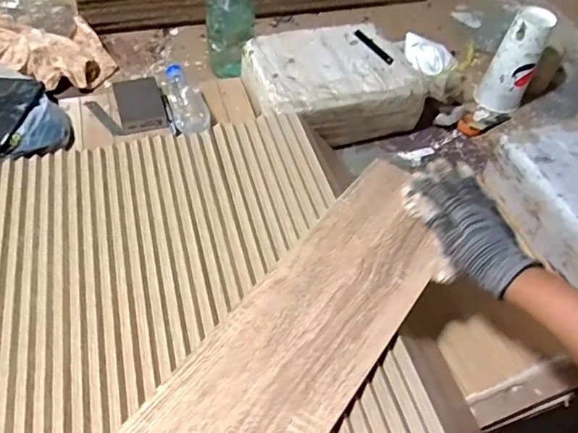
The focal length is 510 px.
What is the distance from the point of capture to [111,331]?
0.48m

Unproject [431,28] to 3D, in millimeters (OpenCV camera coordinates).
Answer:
(315, -416, 1122)

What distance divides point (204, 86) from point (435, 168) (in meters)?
0.44

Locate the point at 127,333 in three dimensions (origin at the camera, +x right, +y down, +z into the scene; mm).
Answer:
(-152, 110, 478)

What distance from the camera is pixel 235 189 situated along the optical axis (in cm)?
62.1

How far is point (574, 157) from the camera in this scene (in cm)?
72.4

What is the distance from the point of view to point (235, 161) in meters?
0.65

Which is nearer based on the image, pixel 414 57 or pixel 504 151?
pixel 504 151

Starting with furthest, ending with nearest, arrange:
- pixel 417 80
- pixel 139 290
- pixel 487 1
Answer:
pixel 487 1 → pixel 417 80 → pixel 139 290

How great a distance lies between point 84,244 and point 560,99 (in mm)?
943

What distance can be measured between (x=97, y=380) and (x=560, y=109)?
978 mm

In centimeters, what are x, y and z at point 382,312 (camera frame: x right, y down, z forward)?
(9.1, 9.3, 49.1)

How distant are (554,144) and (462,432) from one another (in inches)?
18.54

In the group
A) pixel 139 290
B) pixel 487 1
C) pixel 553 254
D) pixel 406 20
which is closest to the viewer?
pixel 139 290

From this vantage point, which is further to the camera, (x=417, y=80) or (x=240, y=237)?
(x=417, y=80)

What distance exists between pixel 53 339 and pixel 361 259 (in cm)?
30.9

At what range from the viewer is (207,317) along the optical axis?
496 millimetres

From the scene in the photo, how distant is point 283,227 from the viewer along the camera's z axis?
585 mm

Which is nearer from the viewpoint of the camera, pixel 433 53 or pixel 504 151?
pixel 504 151

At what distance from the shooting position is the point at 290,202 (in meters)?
0.61

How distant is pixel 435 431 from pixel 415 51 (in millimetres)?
638

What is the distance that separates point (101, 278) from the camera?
0.52 m

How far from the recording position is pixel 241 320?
1.563ft
